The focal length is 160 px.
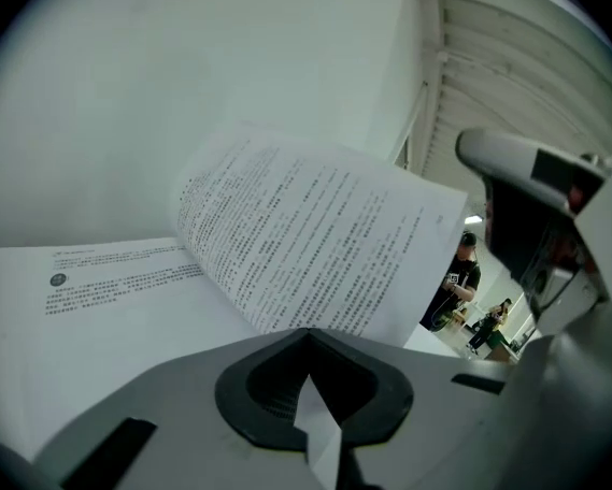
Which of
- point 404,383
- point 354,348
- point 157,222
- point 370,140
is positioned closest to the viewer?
point 404,383

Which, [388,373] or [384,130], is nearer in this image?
[388,373]

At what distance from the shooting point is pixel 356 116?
577mm

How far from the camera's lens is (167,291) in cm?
11.5

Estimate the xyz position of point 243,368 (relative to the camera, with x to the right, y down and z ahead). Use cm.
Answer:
(-2.7, 5.2, 5.6)

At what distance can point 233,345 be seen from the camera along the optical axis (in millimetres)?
75

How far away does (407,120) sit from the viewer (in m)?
1.119

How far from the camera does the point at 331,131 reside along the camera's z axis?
1.729 feet

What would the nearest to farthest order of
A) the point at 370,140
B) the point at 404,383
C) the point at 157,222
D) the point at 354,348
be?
the point at 404,383, the point at 354,348, the point at 157,222, the point at 370,140

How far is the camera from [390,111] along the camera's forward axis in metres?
0.785

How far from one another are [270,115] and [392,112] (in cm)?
95.7

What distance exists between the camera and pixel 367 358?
0.064 meters

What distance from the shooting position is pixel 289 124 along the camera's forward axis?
387 millimetres

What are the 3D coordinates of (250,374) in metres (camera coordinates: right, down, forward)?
(-0.023, 0.053, 0.053)

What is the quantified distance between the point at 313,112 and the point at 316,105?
0.93 inches

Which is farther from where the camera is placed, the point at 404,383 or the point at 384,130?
the point at 384,130

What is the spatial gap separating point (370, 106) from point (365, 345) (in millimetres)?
925

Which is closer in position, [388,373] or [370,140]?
[388,373]

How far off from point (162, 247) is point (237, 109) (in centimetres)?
31.0

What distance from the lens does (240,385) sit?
46 mm

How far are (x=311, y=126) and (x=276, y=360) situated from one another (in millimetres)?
570

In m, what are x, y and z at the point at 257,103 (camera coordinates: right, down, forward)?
(-0.107, -0.318, 0.291)

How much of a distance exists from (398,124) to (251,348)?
154.3 cm
